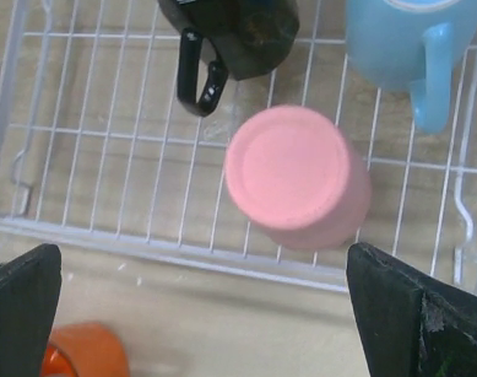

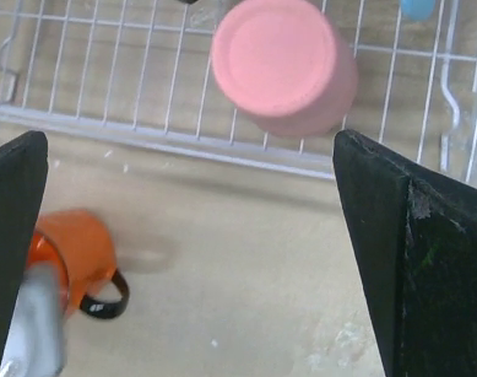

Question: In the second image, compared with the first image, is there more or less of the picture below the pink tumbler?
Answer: more

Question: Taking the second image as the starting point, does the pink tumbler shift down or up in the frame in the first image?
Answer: down

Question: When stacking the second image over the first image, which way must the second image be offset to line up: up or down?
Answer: down

